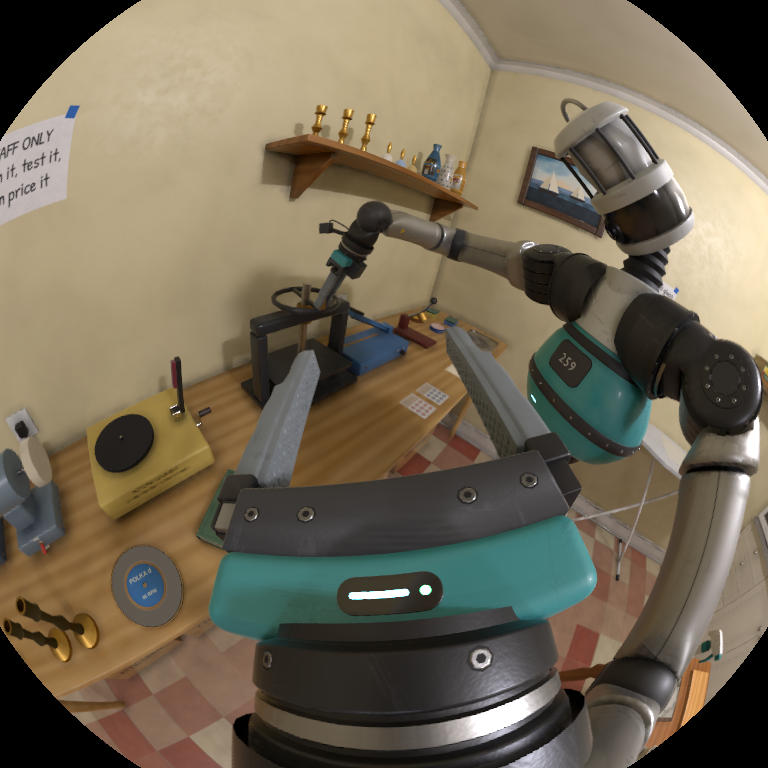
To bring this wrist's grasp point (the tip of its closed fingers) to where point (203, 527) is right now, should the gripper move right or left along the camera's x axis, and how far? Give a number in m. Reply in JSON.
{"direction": "left", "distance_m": 0.336}

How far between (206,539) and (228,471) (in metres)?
0.16

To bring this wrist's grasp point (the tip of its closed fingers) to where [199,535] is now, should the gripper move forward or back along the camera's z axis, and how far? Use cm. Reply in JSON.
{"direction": "forward", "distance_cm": 20.4}

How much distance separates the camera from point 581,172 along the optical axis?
0.673ft

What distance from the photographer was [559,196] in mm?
992

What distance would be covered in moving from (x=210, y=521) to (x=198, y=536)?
0.04 m

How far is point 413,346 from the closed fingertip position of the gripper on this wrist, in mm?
1059

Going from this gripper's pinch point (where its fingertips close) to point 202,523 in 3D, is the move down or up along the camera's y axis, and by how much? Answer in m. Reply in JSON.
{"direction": "down", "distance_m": 0.285}

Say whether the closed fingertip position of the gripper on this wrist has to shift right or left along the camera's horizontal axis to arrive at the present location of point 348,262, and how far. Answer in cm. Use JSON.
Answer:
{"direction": "left", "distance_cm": 6.7}

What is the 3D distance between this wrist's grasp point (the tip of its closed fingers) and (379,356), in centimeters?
79.8

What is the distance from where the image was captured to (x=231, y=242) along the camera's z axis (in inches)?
23.52

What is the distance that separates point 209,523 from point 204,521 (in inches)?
0.47

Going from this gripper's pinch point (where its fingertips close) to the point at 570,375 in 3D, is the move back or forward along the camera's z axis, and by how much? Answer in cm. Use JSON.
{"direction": "forward", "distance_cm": 12.7}

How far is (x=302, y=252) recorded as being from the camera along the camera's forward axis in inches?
31.95

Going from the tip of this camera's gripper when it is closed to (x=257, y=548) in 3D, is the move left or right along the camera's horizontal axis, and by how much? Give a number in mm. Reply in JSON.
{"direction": "left", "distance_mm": 26}

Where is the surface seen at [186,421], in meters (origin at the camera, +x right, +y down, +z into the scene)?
(-0.462, 0.088, 0.521)

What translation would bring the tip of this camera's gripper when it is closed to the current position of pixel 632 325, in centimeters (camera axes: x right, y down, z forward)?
(27.4, -4.3, 4.1)

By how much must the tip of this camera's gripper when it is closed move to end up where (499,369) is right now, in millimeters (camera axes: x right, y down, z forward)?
(52, 14, -55)

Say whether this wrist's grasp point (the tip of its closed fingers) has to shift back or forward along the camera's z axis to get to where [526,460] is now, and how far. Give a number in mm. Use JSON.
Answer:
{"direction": "back", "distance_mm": 108}

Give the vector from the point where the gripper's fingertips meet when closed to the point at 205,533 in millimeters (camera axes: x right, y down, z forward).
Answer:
(-328, 297, 211)
